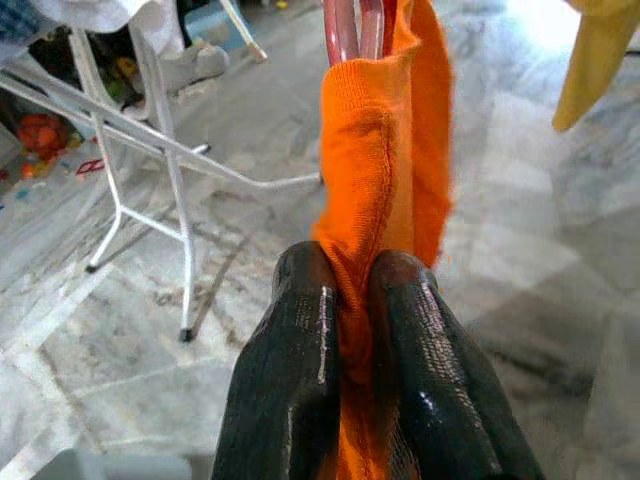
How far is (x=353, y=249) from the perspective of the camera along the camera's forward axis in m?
0.082

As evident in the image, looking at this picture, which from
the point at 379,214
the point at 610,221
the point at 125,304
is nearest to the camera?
the point at 379,214

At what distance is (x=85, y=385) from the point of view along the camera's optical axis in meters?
0.937

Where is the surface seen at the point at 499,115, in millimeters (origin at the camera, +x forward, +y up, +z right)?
(1132, 346, 491)

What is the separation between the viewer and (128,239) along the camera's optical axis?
121.8 centimetres

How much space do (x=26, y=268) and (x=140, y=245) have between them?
41.4 centimetres

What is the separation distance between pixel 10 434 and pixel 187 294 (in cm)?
50.3

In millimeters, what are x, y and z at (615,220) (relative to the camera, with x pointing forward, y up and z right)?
(867, 38, 627)

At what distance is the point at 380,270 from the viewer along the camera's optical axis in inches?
3.09

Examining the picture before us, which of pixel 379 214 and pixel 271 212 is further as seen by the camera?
pixel 271 212

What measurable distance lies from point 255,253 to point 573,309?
73.0 cm

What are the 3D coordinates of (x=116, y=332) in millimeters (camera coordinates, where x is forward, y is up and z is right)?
(1010, -238, -526)

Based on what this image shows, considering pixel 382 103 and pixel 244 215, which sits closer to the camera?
pixel 382 103

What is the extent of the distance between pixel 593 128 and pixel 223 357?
3.493ft

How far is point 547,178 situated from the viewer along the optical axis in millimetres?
962

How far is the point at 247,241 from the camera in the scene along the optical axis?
42.71 inches

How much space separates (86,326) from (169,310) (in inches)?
9.59

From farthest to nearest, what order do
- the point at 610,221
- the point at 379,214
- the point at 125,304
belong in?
the point at 125,304 → the point at 610,221 → the point at 379,214

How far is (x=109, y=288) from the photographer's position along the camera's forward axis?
111.1 centimetres

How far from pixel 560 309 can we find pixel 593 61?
497 millimetres

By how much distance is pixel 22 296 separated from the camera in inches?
46.76

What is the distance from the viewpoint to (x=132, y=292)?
1.079 meters

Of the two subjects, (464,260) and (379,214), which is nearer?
(379,214)
